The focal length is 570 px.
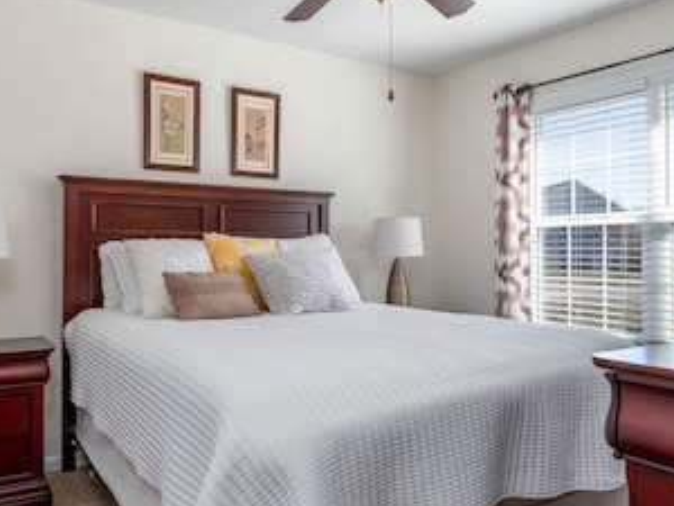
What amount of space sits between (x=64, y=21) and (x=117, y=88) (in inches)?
17.6

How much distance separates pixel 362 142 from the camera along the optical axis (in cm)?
443

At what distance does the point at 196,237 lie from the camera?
3486 mm

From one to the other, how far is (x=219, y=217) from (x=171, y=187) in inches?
14.1

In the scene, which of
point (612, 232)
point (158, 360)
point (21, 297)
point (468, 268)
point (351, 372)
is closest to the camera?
point (351, 372)

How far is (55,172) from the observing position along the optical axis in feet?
10.3

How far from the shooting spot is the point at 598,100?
3752mm

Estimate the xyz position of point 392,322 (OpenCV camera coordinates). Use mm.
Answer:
(237, 314, 2594)

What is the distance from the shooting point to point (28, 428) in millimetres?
2495

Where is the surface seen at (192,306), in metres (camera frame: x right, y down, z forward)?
(-0.70, 0.26, 2.71)

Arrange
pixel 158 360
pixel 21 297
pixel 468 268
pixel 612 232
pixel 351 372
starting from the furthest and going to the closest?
pixel 468 268
pixel 612 232
pixel 21 297
pixel 158 360
pixel 351 372

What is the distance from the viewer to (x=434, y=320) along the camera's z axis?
268 cm

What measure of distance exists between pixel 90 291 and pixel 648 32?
139 inches

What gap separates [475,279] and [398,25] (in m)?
1.95

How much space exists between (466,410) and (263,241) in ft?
6.67

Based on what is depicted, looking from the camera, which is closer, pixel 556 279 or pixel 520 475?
pixel 520 475

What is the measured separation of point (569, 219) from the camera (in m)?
3.99

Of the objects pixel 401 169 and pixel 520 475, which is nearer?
pixel 520 475

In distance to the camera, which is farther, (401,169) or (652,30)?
(401,169)

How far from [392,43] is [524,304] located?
6.66 ft

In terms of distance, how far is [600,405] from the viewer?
1.87 meters

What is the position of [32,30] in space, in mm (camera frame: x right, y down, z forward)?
(-1674, -1216, 3044)

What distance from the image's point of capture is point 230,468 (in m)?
1.21
